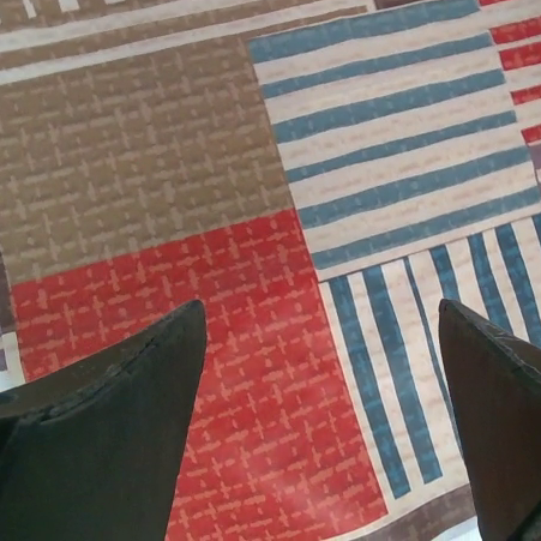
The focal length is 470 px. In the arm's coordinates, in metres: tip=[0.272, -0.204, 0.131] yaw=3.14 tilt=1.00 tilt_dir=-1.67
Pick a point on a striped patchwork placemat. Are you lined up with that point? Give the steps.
Striped patchwork placemat: pixel (314, 150)
Spot straight below the gripper: (293, 310)
Gap right in the picture ≈ 0.012 m
Gap up in the picture ≈ 0.093 m
Picture right, in the arm's axes = (cos(yaw), sin(yaw)) = (cos(3.14), sin(3.14)) = (-1.000, 0.002)
Picture up, in the arm's axes = (-sin(yaw), cos(yaw)) = (-0.002, -1.000)
Move = gap right × picture right + gap up × picture up = 0.012 × (-1.000, 0.002) + 0.093 × (-0.002, -1.000) = (-0.012, -0.093) m
New position = tip + move = (0.272, -0.204) + (-0.012, -0.093) = (0.260, -0.297) m
Length of the move = √((-0.012)² + (-0.093)²) = 0.094 m
Lined up (within 0.02 m)? 0.094 ≥ 0.02, so no
